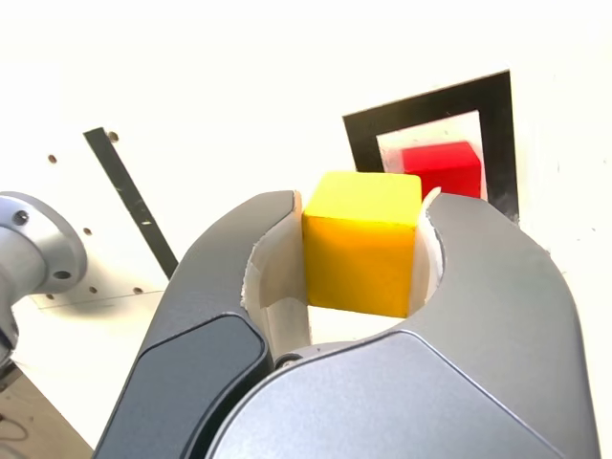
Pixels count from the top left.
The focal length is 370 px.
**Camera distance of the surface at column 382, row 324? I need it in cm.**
Somewhere near 31.7 centimeters.

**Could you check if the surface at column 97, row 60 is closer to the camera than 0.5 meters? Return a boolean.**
True

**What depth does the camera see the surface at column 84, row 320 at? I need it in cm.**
Roughly 39.0 centimeters.

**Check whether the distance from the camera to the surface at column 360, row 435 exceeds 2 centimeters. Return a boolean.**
True

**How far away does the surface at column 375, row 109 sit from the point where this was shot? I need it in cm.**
23.2 centimeters or so.

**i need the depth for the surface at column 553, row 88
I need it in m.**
The camera is 0.209 meters from the surface at column 553, row 88.

